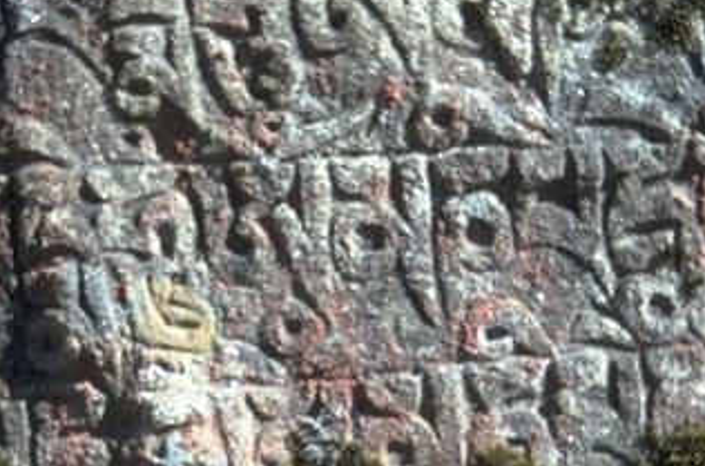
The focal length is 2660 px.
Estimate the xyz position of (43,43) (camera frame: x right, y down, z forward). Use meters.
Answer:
(-0.48, -0.29, 4.13)

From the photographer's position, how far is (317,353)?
406 centimetres

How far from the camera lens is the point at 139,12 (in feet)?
13.6

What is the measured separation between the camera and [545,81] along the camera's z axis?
4.18m

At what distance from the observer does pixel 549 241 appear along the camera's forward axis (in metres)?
4.12

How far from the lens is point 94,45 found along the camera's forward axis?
4127 millimetres

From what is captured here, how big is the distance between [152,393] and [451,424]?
46 cm

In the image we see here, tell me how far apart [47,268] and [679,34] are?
3.48 ft

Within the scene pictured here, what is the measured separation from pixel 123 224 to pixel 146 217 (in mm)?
36

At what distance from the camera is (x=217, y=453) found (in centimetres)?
401

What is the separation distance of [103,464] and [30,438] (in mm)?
121

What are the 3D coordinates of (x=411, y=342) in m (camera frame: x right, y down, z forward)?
(0.09, 0.17, 4.07)

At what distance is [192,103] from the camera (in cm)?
411

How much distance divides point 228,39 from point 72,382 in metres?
0.59

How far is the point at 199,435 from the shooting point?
4011mm

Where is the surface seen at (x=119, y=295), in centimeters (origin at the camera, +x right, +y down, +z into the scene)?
(-36, 10, 405)

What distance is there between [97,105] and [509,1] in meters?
0.67

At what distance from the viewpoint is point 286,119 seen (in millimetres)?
4117
